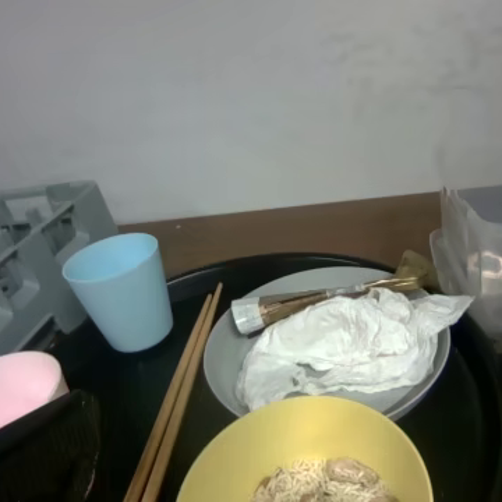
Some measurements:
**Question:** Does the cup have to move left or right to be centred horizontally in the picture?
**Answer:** Right.

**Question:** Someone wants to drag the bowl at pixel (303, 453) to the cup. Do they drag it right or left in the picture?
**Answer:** Left.

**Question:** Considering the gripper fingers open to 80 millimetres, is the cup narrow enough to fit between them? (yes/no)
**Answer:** Yes.

